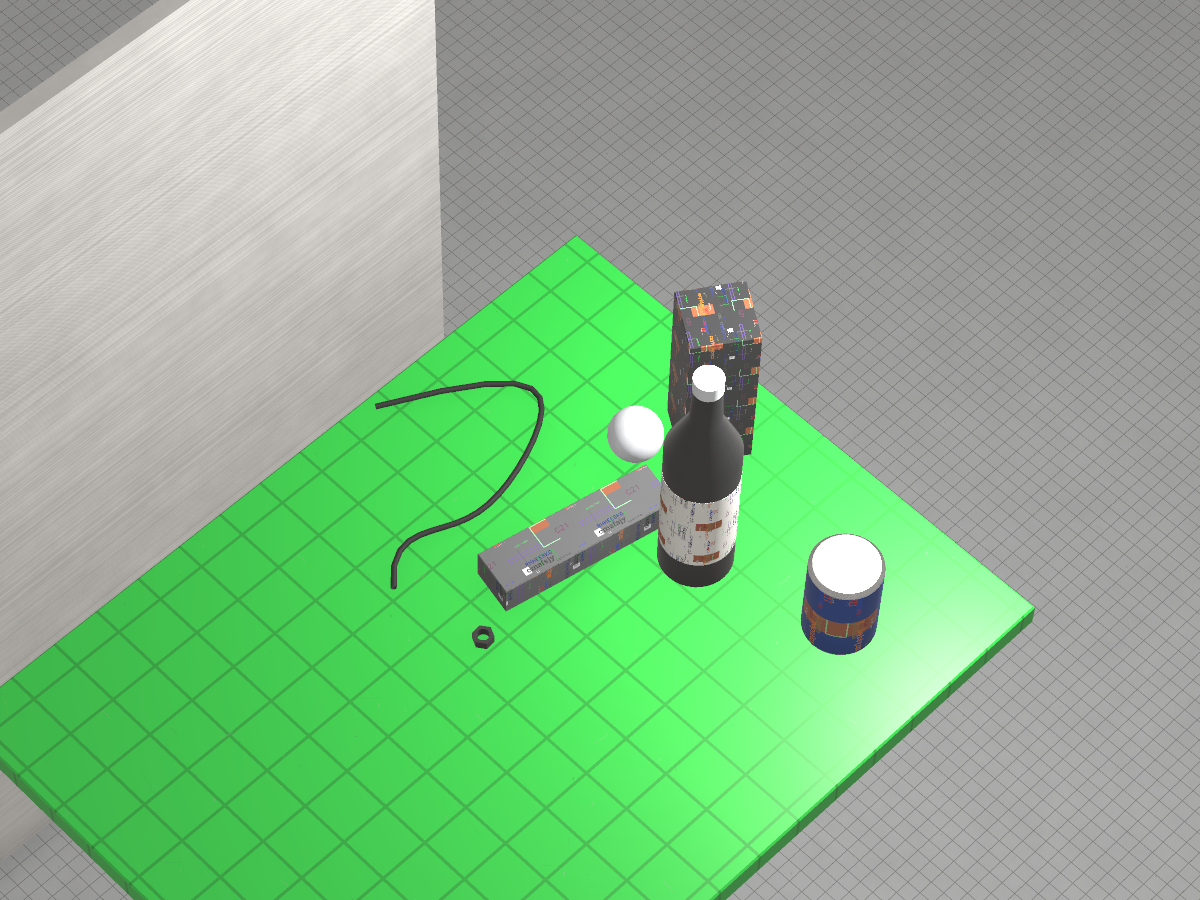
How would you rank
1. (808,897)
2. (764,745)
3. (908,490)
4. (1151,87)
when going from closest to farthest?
1. (764,745)
2. (808,897)
3. (908,490)
4. (1151,87)

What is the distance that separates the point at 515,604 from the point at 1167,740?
1121 millimetres

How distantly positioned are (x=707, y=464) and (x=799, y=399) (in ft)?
4.02

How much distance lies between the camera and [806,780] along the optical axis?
3.46 meters

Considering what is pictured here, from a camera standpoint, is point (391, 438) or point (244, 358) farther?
point (244, 358)

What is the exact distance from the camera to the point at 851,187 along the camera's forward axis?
4.82 metres

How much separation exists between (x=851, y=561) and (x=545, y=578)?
0.30 meters

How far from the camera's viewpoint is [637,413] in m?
3.63

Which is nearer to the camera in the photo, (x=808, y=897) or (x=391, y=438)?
(x=391, y=438)

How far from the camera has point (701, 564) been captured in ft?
11.63

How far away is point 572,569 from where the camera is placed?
3575 millimetres

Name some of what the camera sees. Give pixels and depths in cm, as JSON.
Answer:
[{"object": "ball", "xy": [635, 434], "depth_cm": 361.7}, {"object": "bottle", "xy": [700, 487], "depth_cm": 343.4}]

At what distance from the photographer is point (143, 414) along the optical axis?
384.4 cm

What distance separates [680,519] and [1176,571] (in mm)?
1191

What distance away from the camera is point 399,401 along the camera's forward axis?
12.107 ft

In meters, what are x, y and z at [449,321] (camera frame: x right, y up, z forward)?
(-0.192, 0.164, 4.686)

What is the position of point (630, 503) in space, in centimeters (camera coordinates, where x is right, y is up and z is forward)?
(3.0, -5.2, 359.0)

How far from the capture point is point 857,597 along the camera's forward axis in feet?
11.33
